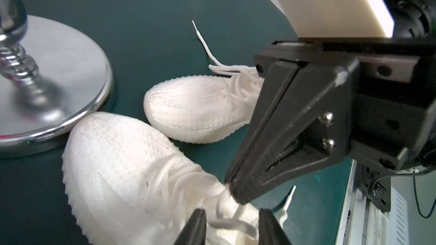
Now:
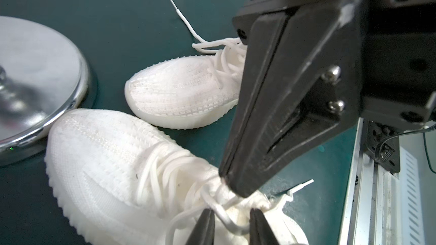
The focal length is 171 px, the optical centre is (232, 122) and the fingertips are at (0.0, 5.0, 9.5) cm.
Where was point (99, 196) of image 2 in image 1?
[109, 199]
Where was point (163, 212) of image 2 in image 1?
[170, 223]
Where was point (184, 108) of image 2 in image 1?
[196, 124]
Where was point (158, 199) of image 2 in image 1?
[167, 209]
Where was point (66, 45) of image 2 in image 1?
[96, 51]
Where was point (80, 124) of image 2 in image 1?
[102, 127]
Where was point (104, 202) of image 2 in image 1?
[113, 205]
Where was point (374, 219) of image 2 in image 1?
out of view
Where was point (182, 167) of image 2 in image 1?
[192, 181]
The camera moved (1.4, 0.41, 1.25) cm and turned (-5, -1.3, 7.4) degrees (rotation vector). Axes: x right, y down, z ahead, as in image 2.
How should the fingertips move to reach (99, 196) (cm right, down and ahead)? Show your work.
Same point in image 1: (109, 199)
Lens distortion: small
With the camera's turn undone = (109, 199) rotated by (5, 1.3, -7.4) degrees = (129, 195)
Parallax in x = 129 - 99 = 30 px
Pixels from centre = 129 - 232 = -103 px
Depth = (focal length * move right - pixels from centre * move ahead) / parallax = (171 * 1.4 - (-103) * 1.25) / 30 = (239.4 - (-128.75)) / 30 = 368.15 / 30 = 12.3 cm
Right of the camera ~ -9.6 cm
Down from the camera ~ 5.1 cm
From the fingertips = (right, down, depth) - fingertips = (-9.6, 5.1, 12.3) - (0.0, 5.0, 9.5) = (-9.6, 0.1, 2.8) cm
Between the fingers? no
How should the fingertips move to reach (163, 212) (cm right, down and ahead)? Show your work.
Same point in image 1: (170, 223)
Lens distortion: small
With the camera's turn undone = (170, 223) rotated by (5, 1.3, -7.4) degrees = (189, 210)
Parallax in x = 189 - 163 = 26 px
Pixels from centre = 189 - 232 = -43 px
Depth = (focal length * move right - pixels from centre * move ahead) / parallax = (171 * 1.4 - (-43) * 1.25) / 26 = (239.4 - (-53.75)) / 26 = 293.15 / 26 = 11.3 cm
Right of the camera ~ -4.6 cm
Down from the camera ~ 5.6 cm
From the fingertips = (right, down, depth) - fingertips = (-4.6, 5.6, 11.3) - (0.0, 5.0, 9.5) = (-4.6, 0.6, 1.8) cm
Between the fingers? maybe
